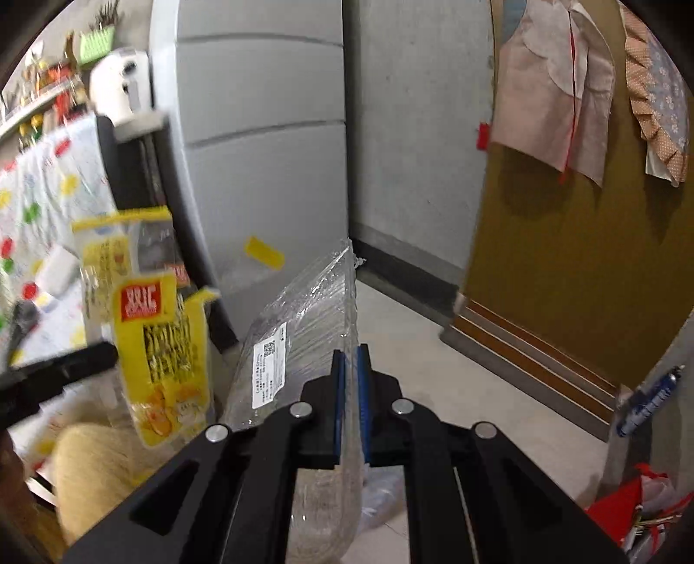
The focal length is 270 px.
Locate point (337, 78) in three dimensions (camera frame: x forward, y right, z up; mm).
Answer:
(596, -28, 623)

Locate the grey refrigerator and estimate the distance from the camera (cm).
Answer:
(264, 129), 54.4 cm

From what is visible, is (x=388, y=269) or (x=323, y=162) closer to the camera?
(x=323, y=162)

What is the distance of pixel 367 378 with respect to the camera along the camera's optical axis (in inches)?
3.72

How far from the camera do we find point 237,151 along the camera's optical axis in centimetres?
52.1

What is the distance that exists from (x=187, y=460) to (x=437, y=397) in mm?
704

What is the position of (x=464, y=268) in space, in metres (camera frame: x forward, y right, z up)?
(0.782, 0.370, 0.077)

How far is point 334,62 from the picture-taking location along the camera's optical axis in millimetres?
555

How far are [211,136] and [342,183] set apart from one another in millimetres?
450

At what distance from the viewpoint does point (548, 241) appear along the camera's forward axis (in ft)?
1.722

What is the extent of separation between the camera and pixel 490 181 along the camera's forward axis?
569mm

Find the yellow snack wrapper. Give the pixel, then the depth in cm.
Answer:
(152, 329), 13.6 cm

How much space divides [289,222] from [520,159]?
64.0cm

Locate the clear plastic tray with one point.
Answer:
(303,329)

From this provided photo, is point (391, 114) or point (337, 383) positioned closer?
point (337, 383)

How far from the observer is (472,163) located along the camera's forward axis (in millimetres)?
601

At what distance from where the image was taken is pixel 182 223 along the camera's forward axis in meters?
0.657

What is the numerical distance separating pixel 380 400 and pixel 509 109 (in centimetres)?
58.7

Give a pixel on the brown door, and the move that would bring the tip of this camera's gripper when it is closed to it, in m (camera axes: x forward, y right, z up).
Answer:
(563, 260), offset (0.383, 0.549, 0.119)

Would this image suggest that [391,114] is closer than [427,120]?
No

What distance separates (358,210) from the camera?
3.182 ft
